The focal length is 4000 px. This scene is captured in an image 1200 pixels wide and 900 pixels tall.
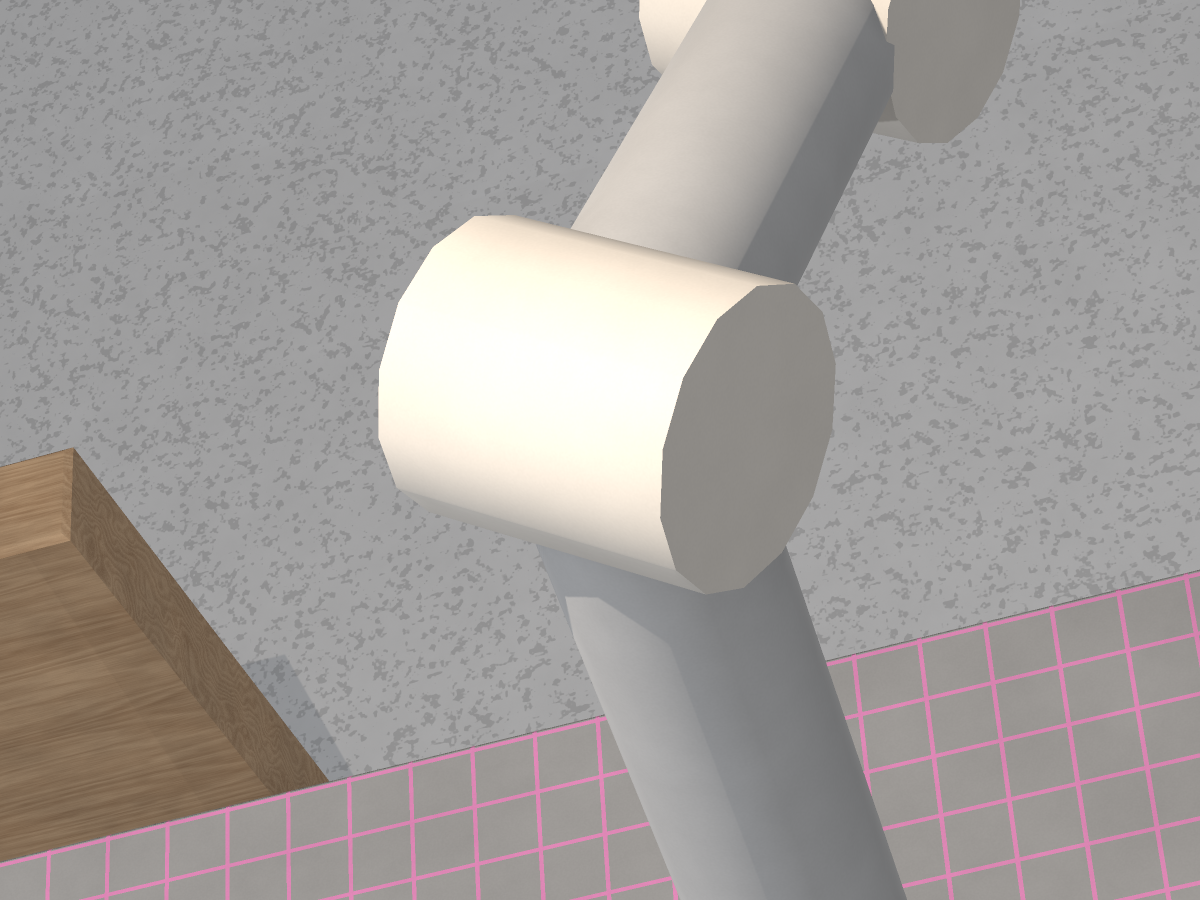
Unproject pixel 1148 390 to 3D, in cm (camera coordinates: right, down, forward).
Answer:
(37.8, -4.1, 276.0)

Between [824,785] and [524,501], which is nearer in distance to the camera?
[524,501]

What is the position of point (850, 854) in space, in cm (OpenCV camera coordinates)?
(7.3, 11.8, 117.1)

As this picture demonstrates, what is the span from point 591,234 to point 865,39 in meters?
0.160

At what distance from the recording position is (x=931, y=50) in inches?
48.55

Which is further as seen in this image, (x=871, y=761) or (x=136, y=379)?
(x=136, y=379)

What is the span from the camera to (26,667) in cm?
233.7

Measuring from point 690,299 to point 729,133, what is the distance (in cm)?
11.2

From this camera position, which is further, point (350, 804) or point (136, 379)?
point (136, 379)

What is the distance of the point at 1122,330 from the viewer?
9.178ft

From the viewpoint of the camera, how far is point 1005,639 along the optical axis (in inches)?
59.91

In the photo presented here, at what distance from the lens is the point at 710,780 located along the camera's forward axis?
112.8cm

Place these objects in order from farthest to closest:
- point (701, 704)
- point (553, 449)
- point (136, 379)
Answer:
point (136, 379) → point (701, 704) → point (553, 449)

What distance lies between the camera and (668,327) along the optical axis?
1017 mm

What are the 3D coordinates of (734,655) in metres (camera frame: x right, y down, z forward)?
(0.037, 0.056, 1.096)

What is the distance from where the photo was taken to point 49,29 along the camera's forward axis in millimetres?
3363

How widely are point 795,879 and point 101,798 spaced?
1341mm

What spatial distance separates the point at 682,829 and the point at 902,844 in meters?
0.347

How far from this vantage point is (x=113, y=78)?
129.95 inches

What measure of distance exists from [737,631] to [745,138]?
0.460 ft

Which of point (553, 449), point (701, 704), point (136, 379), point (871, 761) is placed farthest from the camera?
point (136, 379)

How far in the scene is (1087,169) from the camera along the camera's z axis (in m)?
2.892

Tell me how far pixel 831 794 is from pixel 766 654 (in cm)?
6.8
